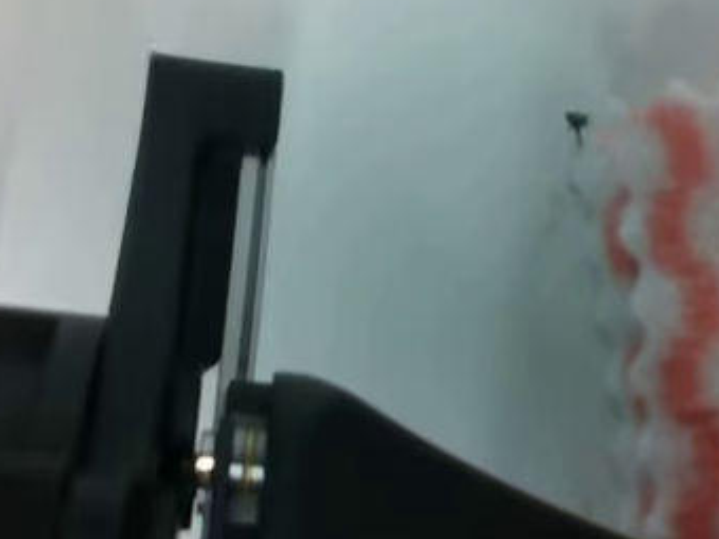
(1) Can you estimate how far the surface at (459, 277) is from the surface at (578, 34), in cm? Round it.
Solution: 4 centimeters
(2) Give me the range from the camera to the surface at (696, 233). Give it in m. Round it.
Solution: 0.16 meters
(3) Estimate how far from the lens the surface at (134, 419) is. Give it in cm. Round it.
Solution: 10 centimeters
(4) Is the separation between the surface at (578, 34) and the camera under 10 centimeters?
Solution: no
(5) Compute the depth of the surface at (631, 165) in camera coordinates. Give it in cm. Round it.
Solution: 17 centimeters
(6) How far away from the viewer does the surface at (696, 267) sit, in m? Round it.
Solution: 0.16 meters
